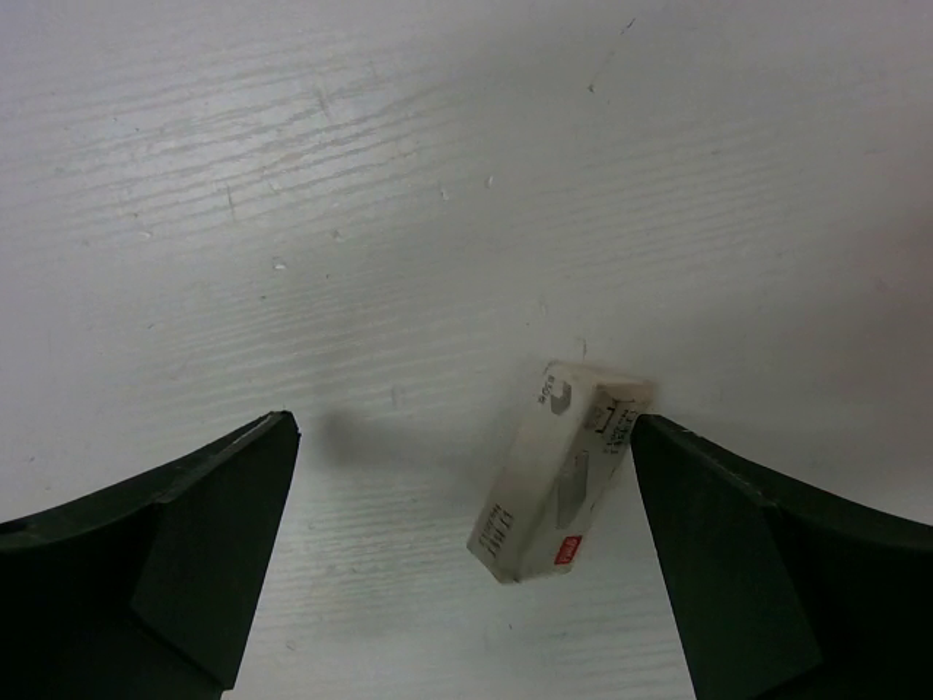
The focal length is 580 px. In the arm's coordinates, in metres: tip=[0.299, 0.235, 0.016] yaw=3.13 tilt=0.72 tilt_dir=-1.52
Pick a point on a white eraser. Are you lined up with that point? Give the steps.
White eraser: at (572, 441)
Going straight down, the gripper lands at: (464, 415)
Offset right in the picture ~ 0.028 m
Offset up in the picture ~ -0.002 m
Picture right, in the arm's axes = (cos(yaw), sin(yaw)) = (cos(3.13), sin(3.13)) = (-1.000, 0.012)
Picture up, in the arm's axes = (-sin(yaw), cos(yaw)) = (-0.012, -1.000)
Move = offset right * picture right + offset up * picture up = 0.028 * (-1.000, 0.012) + (-0.002) * (-0.012, -1.000) = (-0.028, 0.002) m
Target = tip + move = (0.299, 0.235) + (-0.028, 0.002) = (0.271, 0.237) m
Distance to move = sqrt((-0.028)**2 + 0.002**2) = 0.028 m
Lined up (within 0.02 m)? 0.028 >= 0.02, so no
